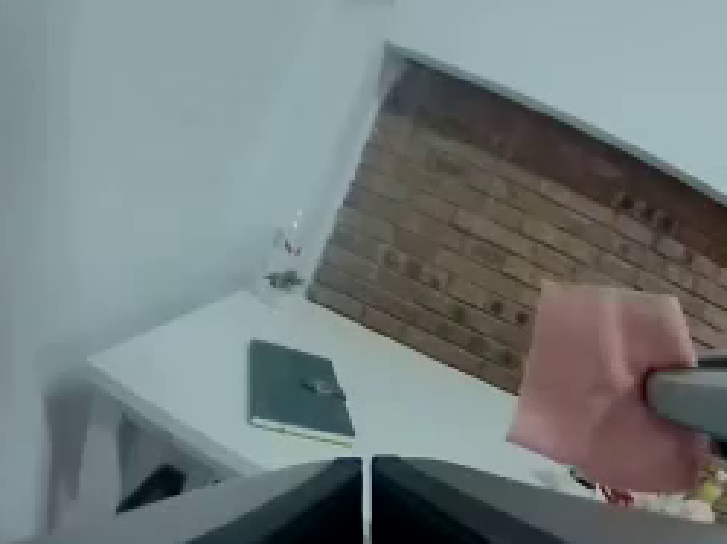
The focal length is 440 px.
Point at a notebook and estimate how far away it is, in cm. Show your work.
Location: (300, 394)
Endpoints: (246, 380), (347, 404)
Apparent size = sqrt((347 - 246)**2 + (404 - 380)**2) = 104 px
Real size ~ 14.8 cm
Distance from the camera = focal length * real size / apparent size = 440 * 14.8 / 104 = 62.6 cm
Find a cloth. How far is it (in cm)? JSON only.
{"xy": [600, 382], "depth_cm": 21.1}
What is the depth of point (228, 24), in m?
0.64
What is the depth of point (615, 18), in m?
0.91
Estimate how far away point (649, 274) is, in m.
1.11
